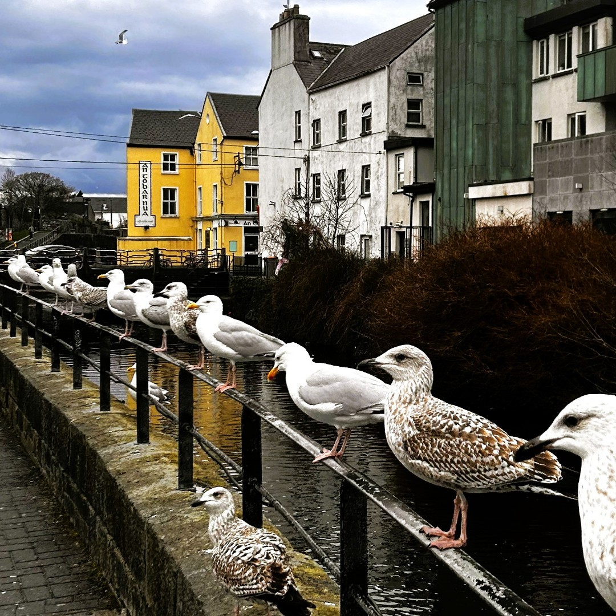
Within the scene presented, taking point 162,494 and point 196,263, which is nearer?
point 162,494

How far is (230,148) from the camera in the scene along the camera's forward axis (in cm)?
5944

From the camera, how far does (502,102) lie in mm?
30328

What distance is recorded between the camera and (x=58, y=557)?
5.42 metres

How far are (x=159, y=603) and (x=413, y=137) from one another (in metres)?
33.7

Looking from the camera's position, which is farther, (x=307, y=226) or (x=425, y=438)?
(x=307, y=226)

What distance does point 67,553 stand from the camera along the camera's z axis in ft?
18.0

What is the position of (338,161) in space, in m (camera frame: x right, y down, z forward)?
(1.35, -6.51, 42.41)

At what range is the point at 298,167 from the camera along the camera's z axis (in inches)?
1839

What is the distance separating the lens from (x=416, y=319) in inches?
752

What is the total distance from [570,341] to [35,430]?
10558 millimetres

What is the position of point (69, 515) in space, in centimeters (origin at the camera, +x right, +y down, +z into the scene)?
(-152, 132, 610)

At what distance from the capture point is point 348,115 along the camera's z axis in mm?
41031

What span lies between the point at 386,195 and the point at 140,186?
28.4 m

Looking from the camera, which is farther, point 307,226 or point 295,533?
point 307,226

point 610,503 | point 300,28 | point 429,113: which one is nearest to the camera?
point 610,503

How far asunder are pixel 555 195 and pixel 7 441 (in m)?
18.8

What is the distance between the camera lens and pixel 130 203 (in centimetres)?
6556

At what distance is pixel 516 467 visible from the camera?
5.26 m

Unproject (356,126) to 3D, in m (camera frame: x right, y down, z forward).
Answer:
(2.04, -7.66, 40.44)

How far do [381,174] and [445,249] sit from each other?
19.2m

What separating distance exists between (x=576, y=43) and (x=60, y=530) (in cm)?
2470

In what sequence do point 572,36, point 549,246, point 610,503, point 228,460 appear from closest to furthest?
point 610,503 < point 228,460 < point 549,246 < point 572,36
